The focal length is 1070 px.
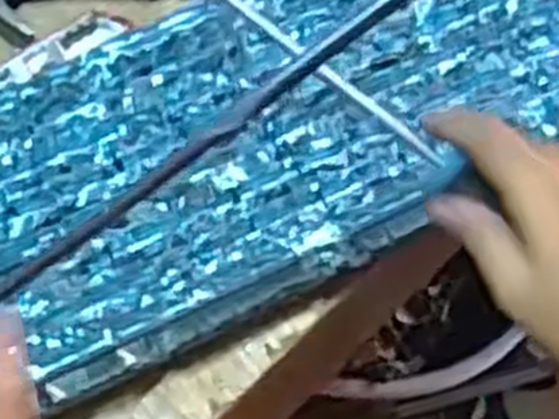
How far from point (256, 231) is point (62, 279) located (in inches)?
3.76

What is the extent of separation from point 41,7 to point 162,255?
7.07 inches

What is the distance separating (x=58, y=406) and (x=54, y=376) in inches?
0.53

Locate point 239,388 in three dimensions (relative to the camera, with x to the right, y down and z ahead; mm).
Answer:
(-19, 85, 505)

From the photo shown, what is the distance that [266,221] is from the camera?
0.523m

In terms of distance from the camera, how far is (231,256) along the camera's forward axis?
0.513 meters

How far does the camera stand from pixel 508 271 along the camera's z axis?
417mm

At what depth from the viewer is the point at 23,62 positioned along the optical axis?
0.569 metres

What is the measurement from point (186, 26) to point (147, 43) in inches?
0.90

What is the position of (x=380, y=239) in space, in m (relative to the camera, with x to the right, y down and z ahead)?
(0.048, 0.015, 0.519)

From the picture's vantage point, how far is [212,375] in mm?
506

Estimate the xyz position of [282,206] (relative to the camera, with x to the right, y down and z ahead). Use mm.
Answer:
(1, -1, 527)

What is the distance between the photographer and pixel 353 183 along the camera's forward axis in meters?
0.532

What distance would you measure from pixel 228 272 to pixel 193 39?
13.4 cm

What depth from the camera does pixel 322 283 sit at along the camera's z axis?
51.9 centimetres

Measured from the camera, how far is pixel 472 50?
574 mm

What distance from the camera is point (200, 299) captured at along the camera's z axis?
1.639 feet
